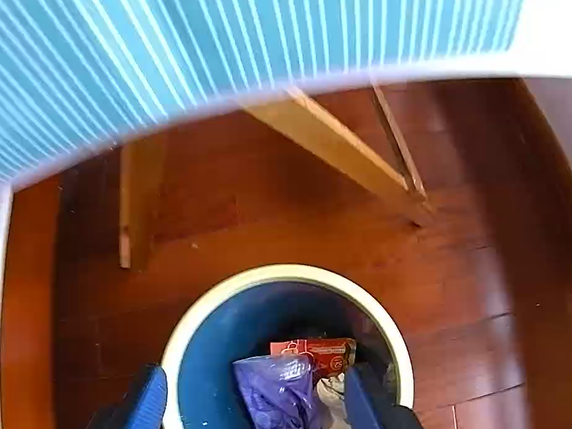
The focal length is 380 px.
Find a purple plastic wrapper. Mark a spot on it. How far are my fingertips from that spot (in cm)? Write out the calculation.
Where the fingertips would meet: at (260, 373), depth ≈ 12.9 cm
Purple plastic wrapper: at (275, 387), depth ≈ 50.0 cm
Ahead = object depth − fingertip depth = 50.0 − 12.9 = 37.1 cm
Right of the fingertips ≈ 2.4 cm
Down from the fingertips ≈ 12.5 cm
Distance = √(ahead² + right² + down²) = √(37.1² + 2.4² + 12.5²) = 39.2 cm
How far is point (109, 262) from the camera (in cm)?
72.2
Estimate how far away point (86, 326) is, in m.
0.689
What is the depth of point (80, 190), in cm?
79.6
